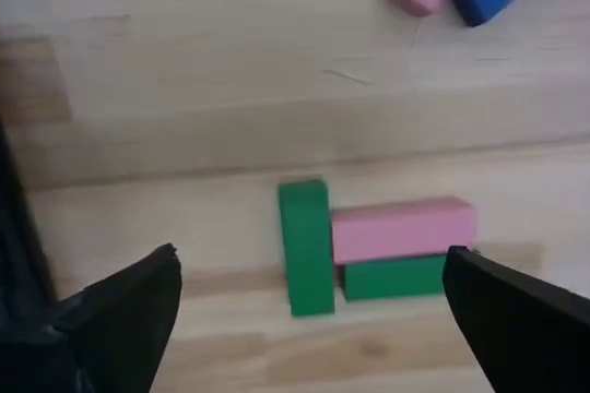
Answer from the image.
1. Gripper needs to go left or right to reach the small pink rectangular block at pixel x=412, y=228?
Right.
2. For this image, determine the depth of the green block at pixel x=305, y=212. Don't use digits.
Eighteen centimetres.
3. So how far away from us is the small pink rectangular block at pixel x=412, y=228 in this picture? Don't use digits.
Eighteen centimetres.
